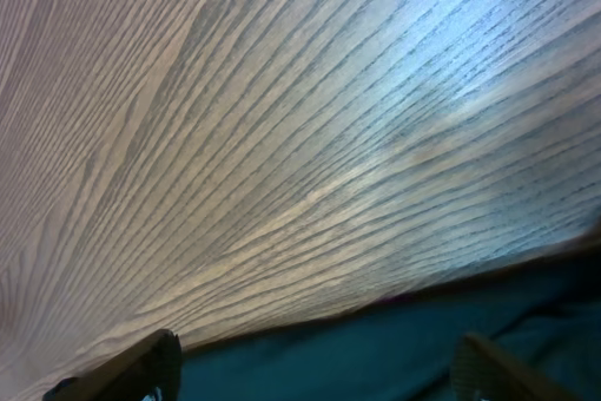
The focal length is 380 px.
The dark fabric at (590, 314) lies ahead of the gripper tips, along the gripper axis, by 6.9 cm.
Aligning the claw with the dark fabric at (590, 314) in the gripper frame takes 12.7 cm to the right and 4.6 cm down.
